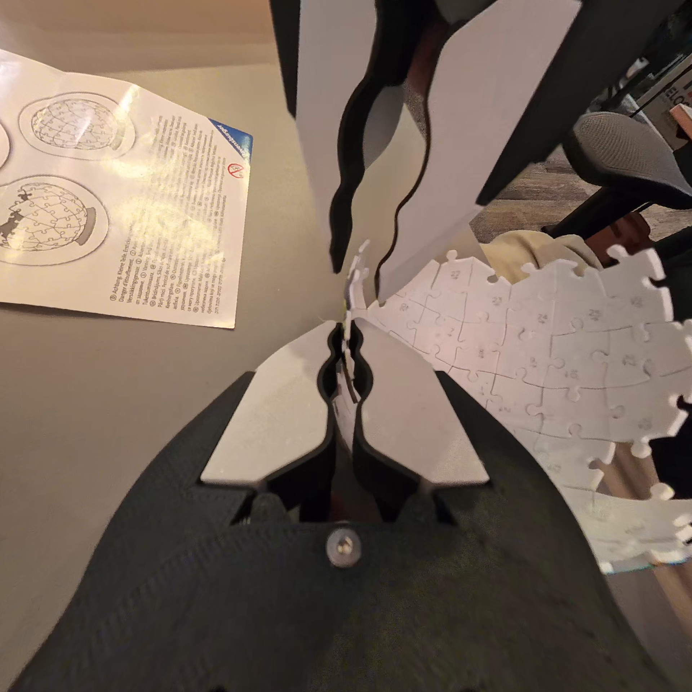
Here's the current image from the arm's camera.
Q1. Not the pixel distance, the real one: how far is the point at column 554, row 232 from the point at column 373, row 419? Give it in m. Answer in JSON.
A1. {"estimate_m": 0.527}

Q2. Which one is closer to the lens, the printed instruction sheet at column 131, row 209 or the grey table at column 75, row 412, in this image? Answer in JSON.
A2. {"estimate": "grey table"}

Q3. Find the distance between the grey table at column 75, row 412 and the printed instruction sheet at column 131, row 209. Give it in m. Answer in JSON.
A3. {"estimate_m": 0.105}

